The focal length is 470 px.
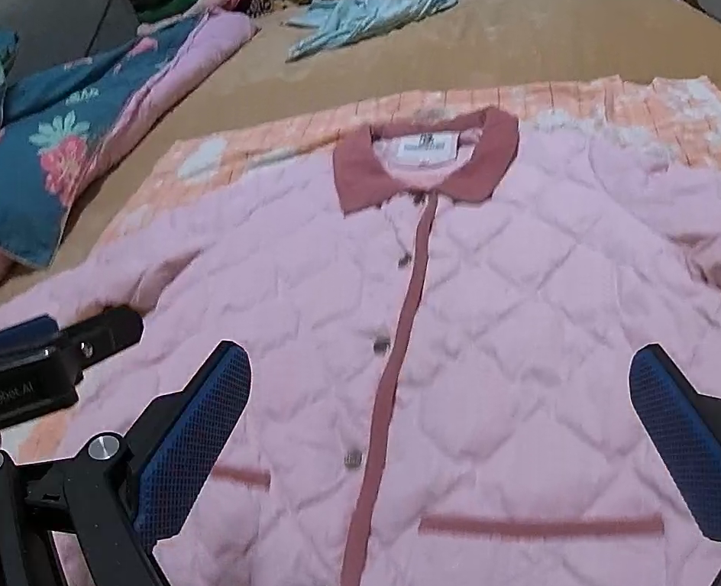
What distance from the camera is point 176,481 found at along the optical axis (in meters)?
0.085

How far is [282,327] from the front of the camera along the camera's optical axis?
0.411 meters

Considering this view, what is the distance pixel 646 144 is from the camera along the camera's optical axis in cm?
46.3

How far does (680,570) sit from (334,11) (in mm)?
1327

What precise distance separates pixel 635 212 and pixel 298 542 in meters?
0.386

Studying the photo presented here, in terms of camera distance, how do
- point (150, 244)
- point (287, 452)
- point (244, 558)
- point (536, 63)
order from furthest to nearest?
point (536, 63), point (150, 244), point (287, 452), point (244, 558)

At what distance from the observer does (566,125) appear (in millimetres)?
538

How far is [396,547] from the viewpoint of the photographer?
0.251m

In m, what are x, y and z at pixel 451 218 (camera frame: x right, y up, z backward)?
(0.090, 0.075, -0.459)

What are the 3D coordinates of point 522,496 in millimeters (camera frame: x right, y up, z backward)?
(90, -124, -249)

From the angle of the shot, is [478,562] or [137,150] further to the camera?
[137,150]

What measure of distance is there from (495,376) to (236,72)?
1.122m

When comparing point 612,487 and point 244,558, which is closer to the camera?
point 612,487

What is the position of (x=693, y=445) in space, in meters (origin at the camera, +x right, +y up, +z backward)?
(0.062, -0.033, -0.071)

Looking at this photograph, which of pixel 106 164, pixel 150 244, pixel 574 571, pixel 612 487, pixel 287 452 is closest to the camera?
pixel 574 571

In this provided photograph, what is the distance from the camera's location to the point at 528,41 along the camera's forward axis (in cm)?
80.7

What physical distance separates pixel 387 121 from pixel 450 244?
0.324 meters

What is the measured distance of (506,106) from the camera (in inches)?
23.66

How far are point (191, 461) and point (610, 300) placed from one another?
0.328 metres

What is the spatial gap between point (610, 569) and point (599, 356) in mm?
155

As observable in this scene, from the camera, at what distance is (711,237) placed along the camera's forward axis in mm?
304

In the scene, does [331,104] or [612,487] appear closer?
[612,487]

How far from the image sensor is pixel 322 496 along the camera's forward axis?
285mm
